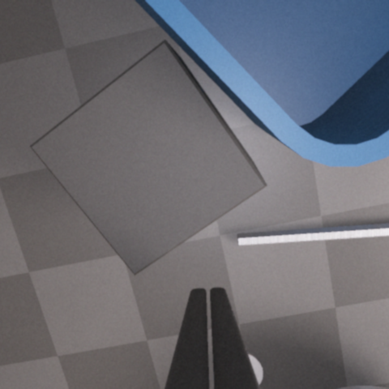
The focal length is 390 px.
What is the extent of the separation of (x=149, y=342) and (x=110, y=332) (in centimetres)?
1.8

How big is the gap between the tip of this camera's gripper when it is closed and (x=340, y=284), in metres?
0.077

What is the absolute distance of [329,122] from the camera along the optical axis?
12.8 cm

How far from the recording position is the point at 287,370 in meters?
0.179

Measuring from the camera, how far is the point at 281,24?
142 millimetres

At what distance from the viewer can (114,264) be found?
0.171 metres

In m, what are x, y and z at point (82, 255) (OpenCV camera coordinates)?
(-0.048, 0.027, 0.171)

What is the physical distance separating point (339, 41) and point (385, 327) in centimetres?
12.3

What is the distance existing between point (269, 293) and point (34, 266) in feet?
0.341

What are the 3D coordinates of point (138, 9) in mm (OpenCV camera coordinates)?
(-21, -69, 146)

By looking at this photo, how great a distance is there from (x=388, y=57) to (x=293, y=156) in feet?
0.157

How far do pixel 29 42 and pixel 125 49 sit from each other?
0.122ft

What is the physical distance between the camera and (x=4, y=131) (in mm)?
160

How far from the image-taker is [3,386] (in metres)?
0.190

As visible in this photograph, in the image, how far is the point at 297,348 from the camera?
17.6cm

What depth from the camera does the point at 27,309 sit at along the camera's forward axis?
17.9 cm

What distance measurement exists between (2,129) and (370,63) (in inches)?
5.74

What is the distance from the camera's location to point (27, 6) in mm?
149

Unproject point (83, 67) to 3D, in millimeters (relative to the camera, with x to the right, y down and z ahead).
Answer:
(-43, -49, 153)

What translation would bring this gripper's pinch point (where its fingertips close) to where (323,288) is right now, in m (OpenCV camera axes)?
(0.052, 0.011, 0.050)
